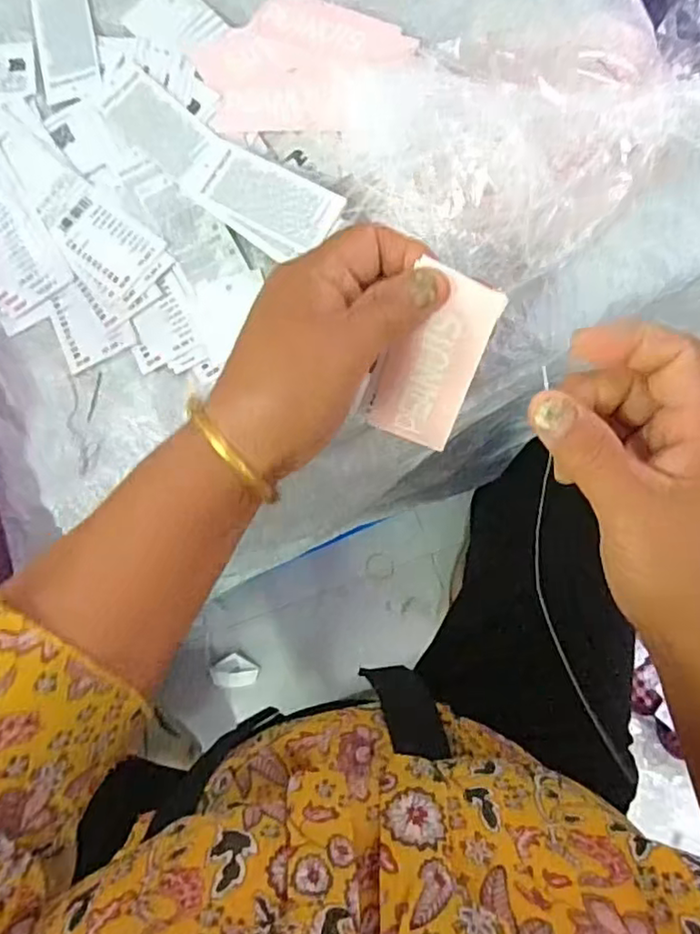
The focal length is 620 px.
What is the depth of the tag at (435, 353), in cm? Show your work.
Edge pixels: (463, 274), (394, 436)
True size ≈ 8.8 cm
Apparent size = √((463 − 394)² + (436 − 274)²) = 176 px
Depth = focal length × true size ÷ apparent size = 620 × 8.8 ÷ 176 = 31.0 cm
